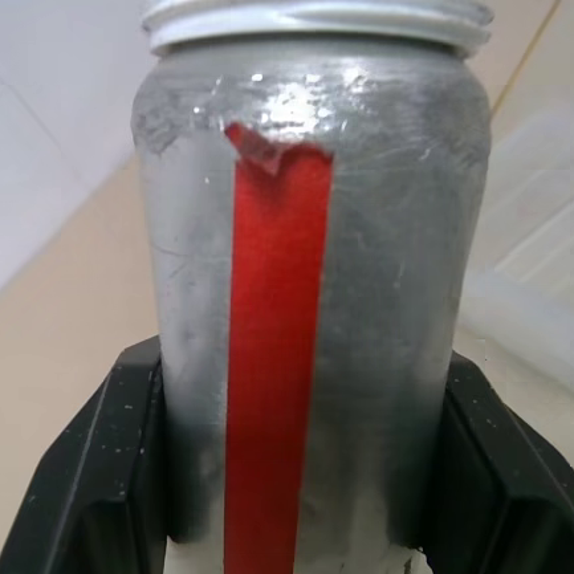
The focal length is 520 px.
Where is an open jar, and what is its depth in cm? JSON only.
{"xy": [309, 265], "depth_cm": 5.6}
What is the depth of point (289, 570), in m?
0.070
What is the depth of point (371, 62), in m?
0.054
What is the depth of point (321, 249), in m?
0.056
